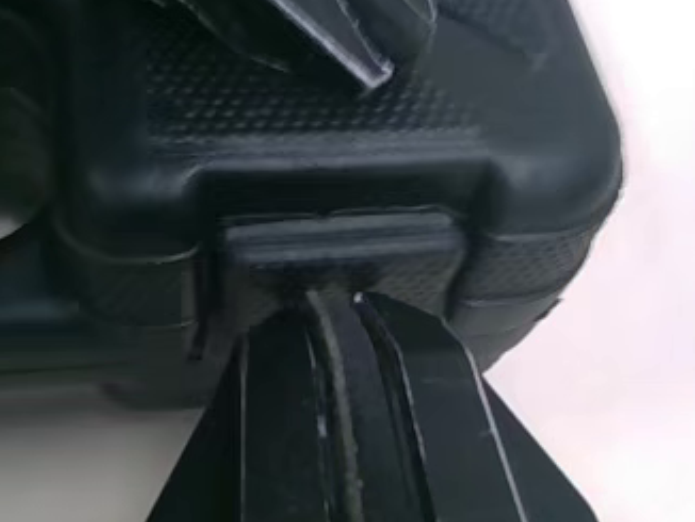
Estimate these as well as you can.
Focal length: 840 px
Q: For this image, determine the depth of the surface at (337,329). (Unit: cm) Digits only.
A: 8
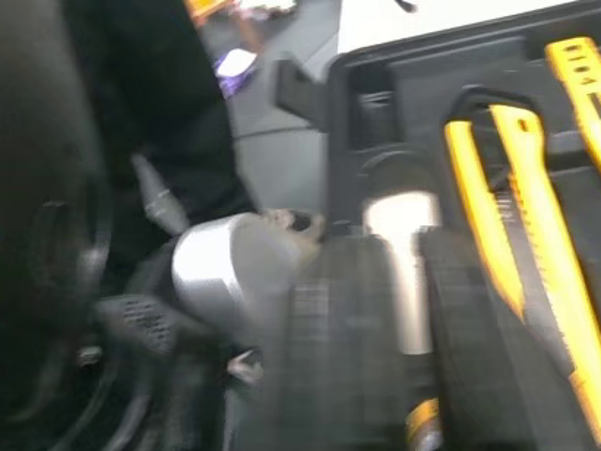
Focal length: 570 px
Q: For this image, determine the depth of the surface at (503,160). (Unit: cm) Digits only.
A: 21
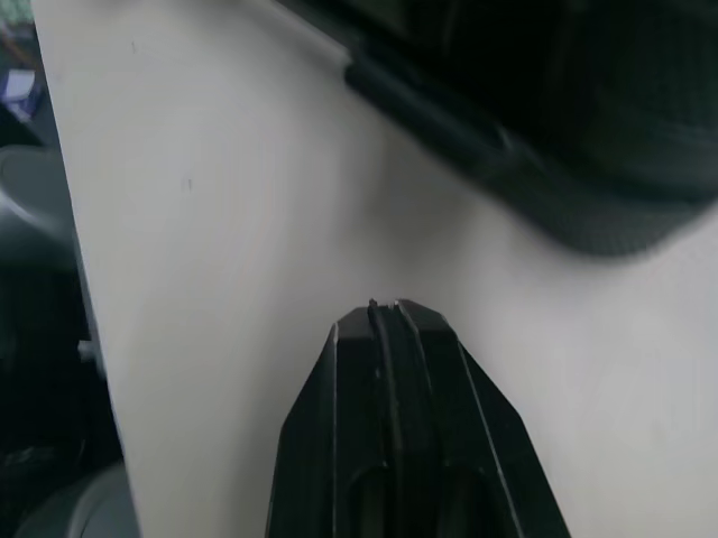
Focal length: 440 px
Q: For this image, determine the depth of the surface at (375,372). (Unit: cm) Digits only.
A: 7
